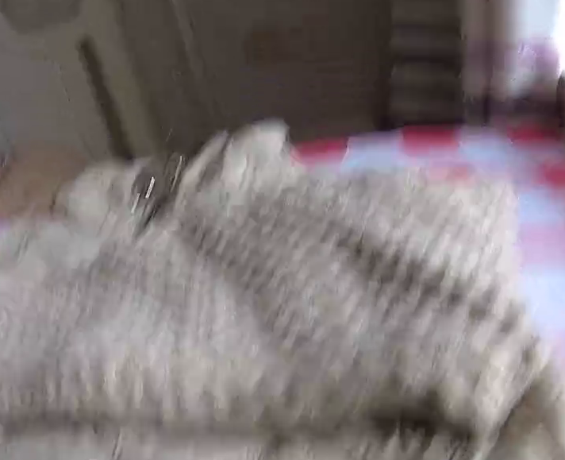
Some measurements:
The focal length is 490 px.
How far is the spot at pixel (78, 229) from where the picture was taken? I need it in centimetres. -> 43.2
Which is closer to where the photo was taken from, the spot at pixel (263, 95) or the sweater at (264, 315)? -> sweater at (264, 315)
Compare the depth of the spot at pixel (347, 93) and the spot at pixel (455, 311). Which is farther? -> spot at pixel (347, 93)
